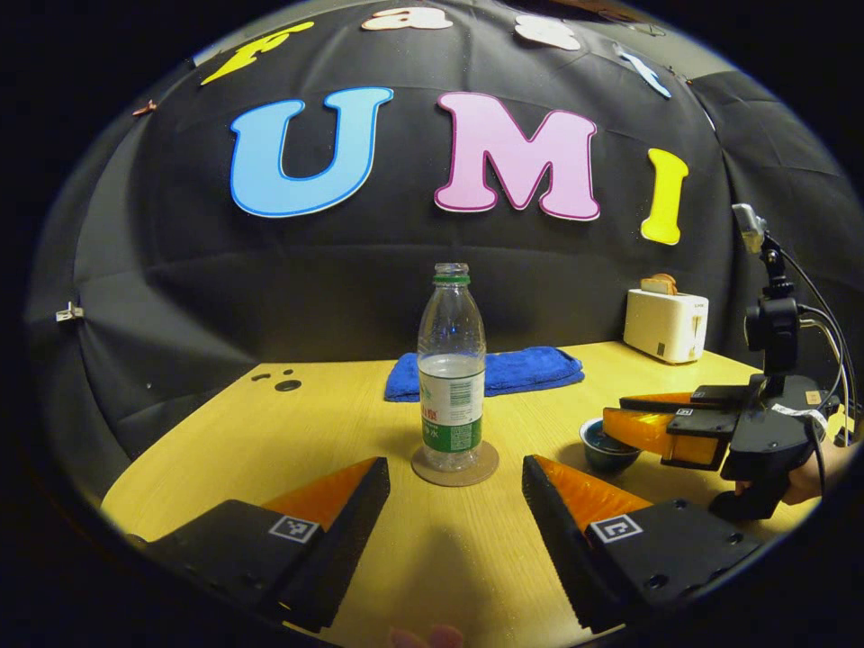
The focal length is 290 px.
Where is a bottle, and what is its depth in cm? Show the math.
Location: (450, 343)
Opposite edges: (418, 367), (484, 367)
Size in pixels = 484 - 418 = 66 px
Real size ≈ 5.2 cm
Depth = focal length * real size / size in pixels = 290 * 5.2 / 66 = 22.8 cm
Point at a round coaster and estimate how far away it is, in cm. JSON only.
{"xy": [478, 473], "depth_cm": 24.4}
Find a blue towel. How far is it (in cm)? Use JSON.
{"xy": [538, 367], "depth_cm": 46.7}
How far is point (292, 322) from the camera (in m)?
0.489
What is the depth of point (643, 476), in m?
0.203
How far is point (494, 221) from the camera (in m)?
0.470
